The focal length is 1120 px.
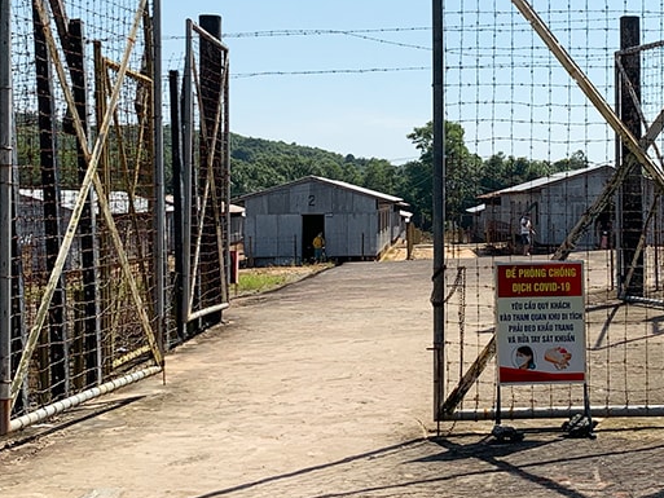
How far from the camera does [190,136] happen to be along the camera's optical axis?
14491mm

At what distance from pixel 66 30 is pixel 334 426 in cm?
385

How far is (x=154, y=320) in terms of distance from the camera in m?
12.0

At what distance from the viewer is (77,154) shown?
9.46 metres

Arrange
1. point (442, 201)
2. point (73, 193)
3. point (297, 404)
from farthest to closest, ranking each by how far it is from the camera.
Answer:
1. point (73, 193)
2. point (297, 404)
3. point (442, 201)

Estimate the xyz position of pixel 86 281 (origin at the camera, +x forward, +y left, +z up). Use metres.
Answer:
(9.72, 2.02, -0.25)

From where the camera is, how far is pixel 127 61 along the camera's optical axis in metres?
9.37

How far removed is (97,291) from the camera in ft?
30.6

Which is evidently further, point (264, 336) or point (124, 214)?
point (264, 336)

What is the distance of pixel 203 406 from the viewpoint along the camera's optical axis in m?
9.05

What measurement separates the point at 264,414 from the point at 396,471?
7.08 feet

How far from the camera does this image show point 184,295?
13750 millimetres

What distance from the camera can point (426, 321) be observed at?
1476 cm

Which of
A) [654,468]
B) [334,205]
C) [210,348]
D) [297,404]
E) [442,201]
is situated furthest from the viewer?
[334,205]

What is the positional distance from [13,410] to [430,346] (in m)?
5.17

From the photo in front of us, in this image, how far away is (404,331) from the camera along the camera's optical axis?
1367 centimetres

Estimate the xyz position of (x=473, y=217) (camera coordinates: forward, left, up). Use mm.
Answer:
(52062, -6592, 1437)

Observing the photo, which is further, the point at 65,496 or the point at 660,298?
the point at 660,298

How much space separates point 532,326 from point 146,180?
6.25m

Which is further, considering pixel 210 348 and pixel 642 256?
pixel 642 256

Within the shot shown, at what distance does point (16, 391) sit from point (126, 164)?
10.4ft

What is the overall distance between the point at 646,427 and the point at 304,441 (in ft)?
7.48

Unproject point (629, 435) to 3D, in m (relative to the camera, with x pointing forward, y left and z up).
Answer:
(7.27, -1.94, -1.22)
